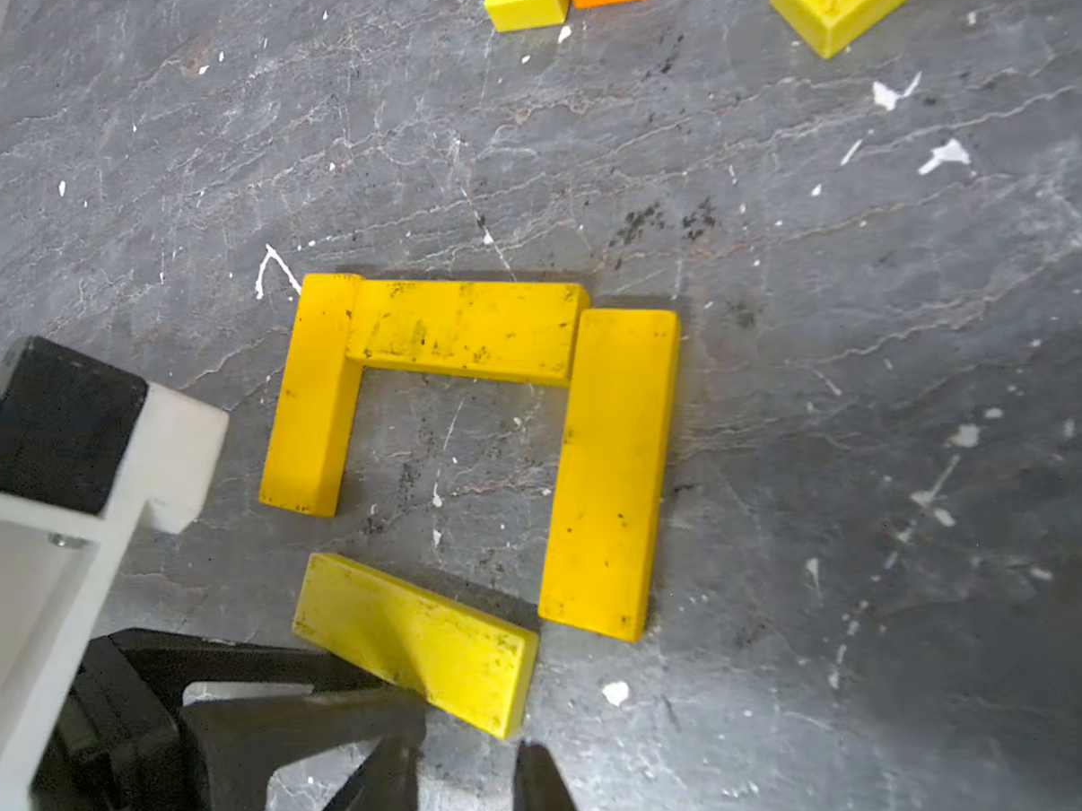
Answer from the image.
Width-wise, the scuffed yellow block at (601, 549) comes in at 1.2 inches.
